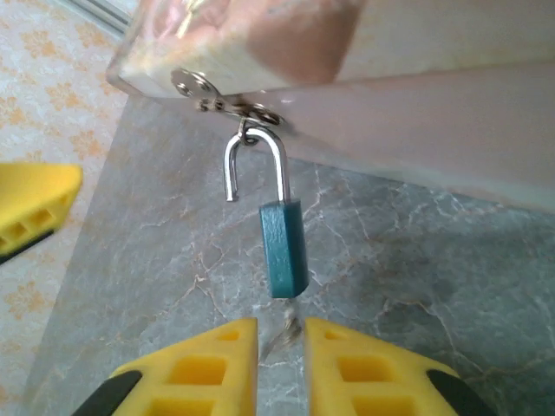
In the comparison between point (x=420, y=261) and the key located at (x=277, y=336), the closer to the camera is point (x=420, y=261).
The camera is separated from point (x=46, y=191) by 182 mm.
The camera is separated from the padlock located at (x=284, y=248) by 86 mm.
